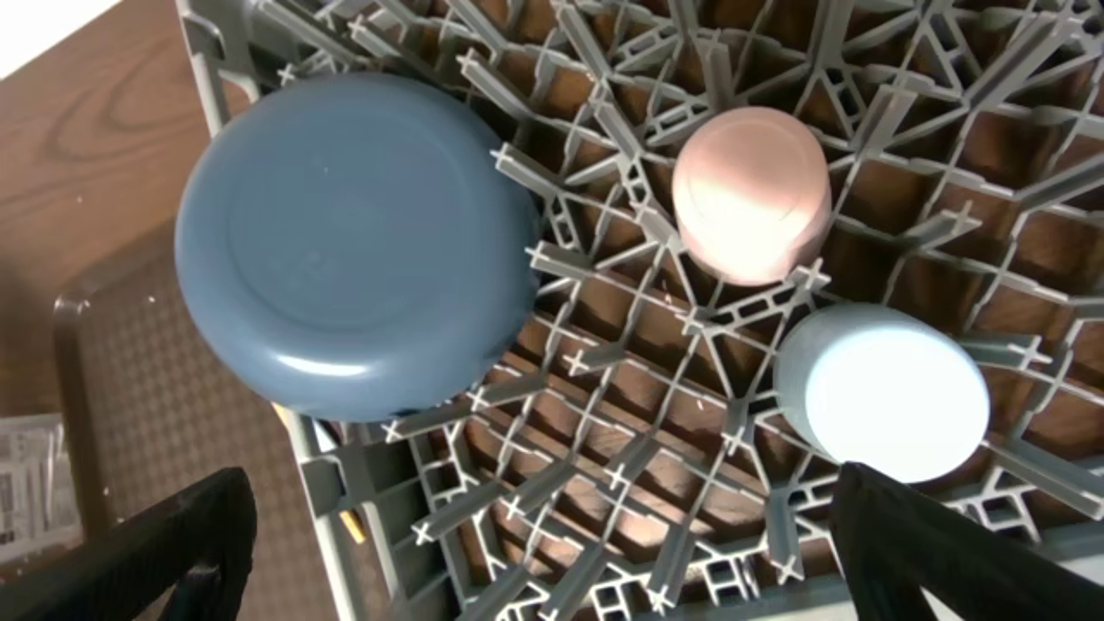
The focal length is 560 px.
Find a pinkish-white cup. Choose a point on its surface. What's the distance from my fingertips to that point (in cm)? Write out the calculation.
Where the fingertips would meet: at (545, 513), depth ≈ 9.5 cm
Pinkish-white cup: at (752, 190), depth ≈ 21.2 cm
Forward = object depth − fingertip depth = 21.2 − 9.5 = 11.7 cm
Right of the fingertips ≈ 7.9 cm
Down from the fingertips ≈ -7.9 cm
Distance = √(forward² + right² + down²) = √(11.7² + 7.9² + (-7.9)²) = 16.2 cm
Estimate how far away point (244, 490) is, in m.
0.085
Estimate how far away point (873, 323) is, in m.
0.200
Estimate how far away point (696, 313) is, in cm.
30.6
